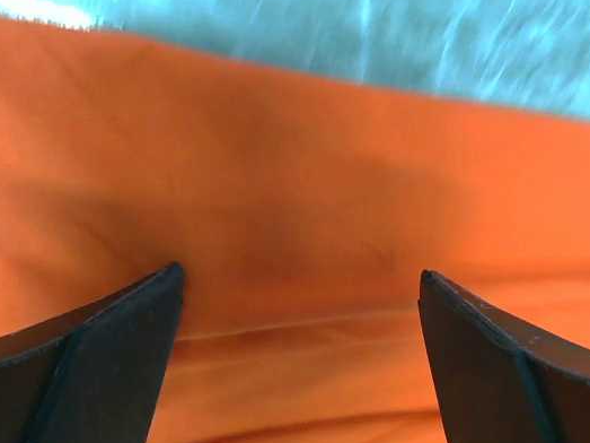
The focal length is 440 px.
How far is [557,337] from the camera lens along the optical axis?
0.285ft

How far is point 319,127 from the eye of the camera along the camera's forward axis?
148 mm

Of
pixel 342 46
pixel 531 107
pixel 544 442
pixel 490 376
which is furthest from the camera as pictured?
pixel 531 107

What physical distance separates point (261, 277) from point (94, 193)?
2.43 inches

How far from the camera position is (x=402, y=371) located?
19.5cm

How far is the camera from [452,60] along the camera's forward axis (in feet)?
0.523

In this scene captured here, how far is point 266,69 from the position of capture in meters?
0.141

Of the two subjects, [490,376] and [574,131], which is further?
[574,131]

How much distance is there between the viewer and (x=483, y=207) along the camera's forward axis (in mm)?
178

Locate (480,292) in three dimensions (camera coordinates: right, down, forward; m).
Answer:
(0.083, 0.032, 0.193)

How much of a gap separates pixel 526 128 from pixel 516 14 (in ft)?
0.144

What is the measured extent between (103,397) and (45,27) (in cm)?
9.7

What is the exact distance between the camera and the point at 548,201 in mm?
187

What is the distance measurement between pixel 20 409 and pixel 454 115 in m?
0.154

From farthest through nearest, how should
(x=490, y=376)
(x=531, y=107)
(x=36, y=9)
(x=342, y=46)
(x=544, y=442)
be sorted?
(x=531, y=107), (x=342, y=46), (x=36, y=9), (x=490, y=376), (x=544, y=442)

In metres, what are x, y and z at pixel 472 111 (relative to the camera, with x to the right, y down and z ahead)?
(0.068, -0.042, 0.166)

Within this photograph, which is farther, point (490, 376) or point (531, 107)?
point (531, 107)

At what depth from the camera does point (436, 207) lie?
0.564 feet

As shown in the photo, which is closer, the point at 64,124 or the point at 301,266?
the point at 64,124

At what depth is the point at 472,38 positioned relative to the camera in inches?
6.26

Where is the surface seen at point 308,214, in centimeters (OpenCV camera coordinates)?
(0.5, -0.3, 15.8)

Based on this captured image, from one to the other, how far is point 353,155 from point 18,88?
0.102m

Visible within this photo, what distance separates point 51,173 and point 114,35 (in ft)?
0.144
